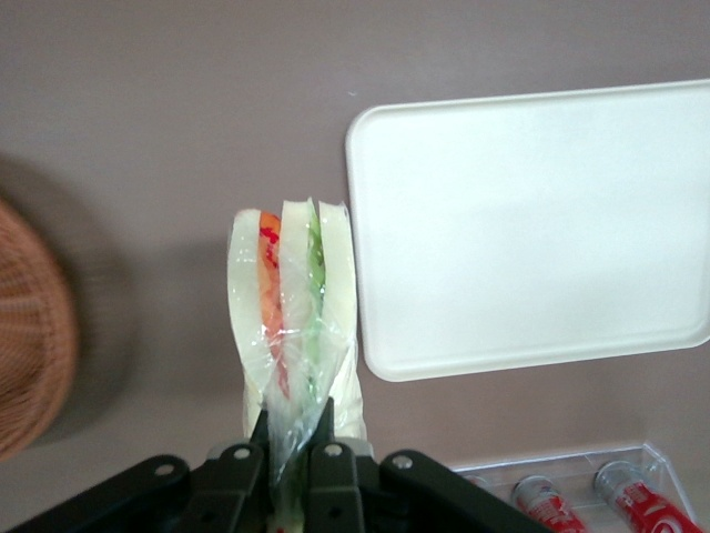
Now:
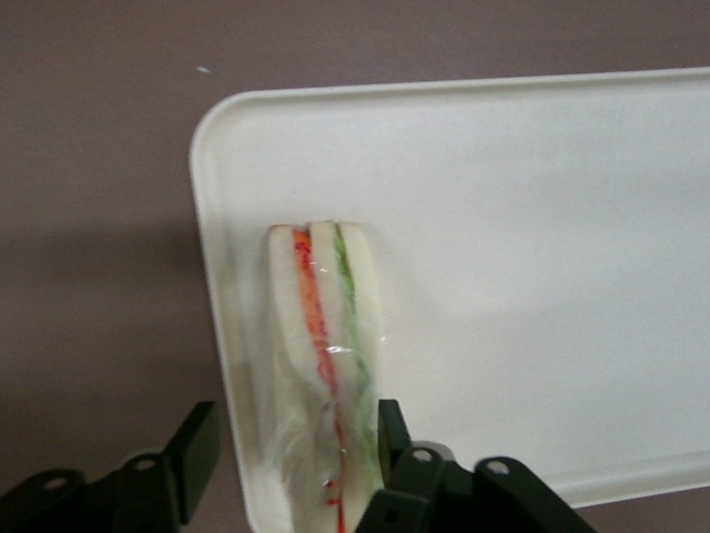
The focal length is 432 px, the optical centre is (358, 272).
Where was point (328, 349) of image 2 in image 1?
moved
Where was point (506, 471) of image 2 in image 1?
on the gripper
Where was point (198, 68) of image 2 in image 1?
[346, 92]
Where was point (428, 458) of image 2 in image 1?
on the gripper
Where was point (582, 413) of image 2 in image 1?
[572, 303]
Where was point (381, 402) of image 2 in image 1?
on the gripper
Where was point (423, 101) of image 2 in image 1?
[473, 109]
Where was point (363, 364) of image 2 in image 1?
moved
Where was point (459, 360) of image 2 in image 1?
[494, 265]
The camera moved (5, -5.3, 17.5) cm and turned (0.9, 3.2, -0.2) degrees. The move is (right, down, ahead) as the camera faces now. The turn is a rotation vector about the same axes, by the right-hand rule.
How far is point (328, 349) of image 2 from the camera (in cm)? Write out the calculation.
Same point in image 1: it moved, so can't triangulate
Estimated depth ≈ 18.1 cm
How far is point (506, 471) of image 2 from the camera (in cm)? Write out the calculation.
Same point in image 1: it moves with the camera, so can't triangulate
Estimated depth ≈ 10.4 cm
